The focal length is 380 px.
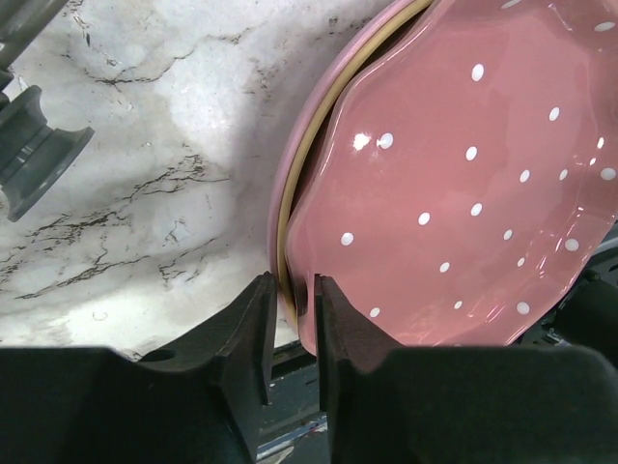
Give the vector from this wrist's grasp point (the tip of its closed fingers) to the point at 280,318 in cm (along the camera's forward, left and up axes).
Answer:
(5.7, 1.1, -2.6)

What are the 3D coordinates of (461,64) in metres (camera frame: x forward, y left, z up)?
(0.143, -0.057, 0.066)

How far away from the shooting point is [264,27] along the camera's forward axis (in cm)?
13.5

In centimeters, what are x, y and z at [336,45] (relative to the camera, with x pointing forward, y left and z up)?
(14.9, -1.0, 7.6)

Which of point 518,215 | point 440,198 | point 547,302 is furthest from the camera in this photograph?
point 547,302

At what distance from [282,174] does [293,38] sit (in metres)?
0.054

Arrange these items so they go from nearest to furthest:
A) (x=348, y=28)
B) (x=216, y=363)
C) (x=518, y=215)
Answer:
1. (x=216, y=363)
2. (x=348, y=28)
3. (x=518, y=215)

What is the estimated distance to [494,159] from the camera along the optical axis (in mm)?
173

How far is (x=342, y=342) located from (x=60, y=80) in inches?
4.58

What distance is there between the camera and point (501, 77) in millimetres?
154

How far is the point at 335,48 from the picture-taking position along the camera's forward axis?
0.150m

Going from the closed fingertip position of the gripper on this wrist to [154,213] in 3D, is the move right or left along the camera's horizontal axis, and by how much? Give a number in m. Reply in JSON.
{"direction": "left", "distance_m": 0.055}

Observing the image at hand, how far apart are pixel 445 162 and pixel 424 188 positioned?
0.046 ft

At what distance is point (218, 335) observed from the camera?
0.281ft

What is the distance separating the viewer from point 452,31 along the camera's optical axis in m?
0.135

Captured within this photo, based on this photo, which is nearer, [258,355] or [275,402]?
[258,355]

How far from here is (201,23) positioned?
0.126 meters

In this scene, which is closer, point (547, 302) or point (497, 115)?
point (497, 115)

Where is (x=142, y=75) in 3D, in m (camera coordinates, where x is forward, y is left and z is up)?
(0.125, 0.057, 0.054)

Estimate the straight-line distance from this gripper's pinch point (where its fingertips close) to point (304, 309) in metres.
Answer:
0.011

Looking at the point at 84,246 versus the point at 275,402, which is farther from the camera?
the point at 275,402

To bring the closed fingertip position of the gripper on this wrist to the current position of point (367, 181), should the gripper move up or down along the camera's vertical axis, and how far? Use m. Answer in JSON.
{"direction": "up", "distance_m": 0.041}

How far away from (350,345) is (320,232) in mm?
78

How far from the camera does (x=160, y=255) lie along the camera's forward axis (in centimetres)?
15.8

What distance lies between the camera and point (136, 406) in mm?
43

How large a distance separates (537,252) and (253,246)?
16.7 centimetres

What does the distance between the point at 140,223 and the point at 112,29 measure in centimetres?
6.8
